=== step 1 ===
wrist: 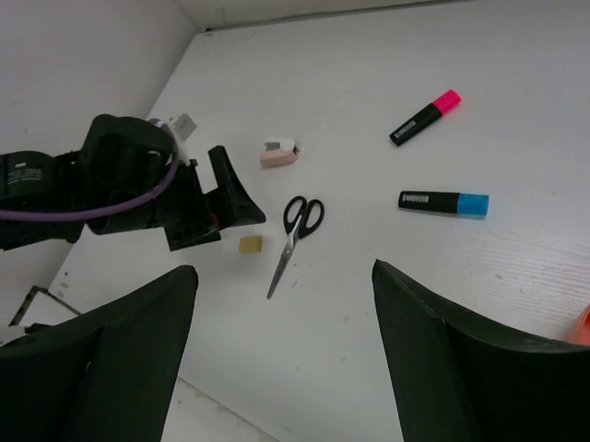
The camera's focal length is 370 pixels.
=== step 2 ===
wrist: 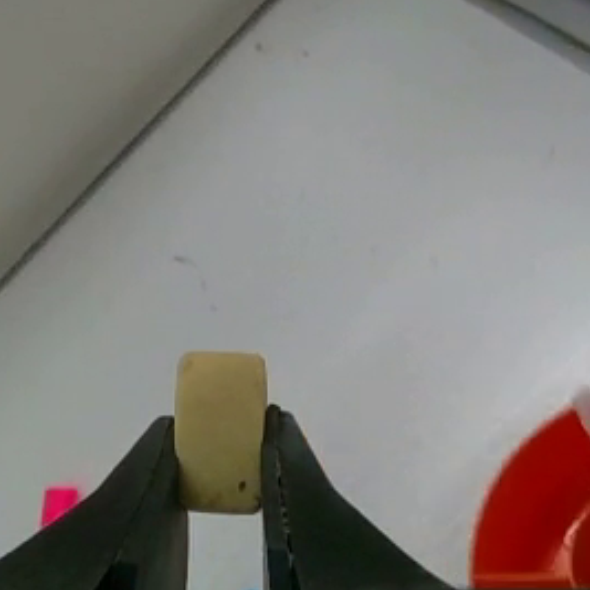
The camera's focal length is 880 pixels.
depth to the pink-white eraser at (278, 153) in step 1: 581 millimeters
